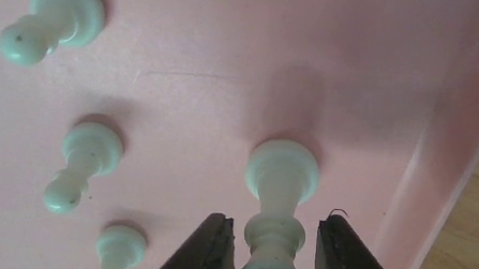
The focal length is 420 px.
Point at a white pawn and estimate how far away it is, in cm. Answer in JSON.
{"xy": [68, 14], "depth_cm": 9.0}
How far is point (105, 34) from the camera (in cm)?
9.9
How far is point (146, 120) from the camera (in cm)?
11.1
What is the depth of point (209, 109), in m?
0.108
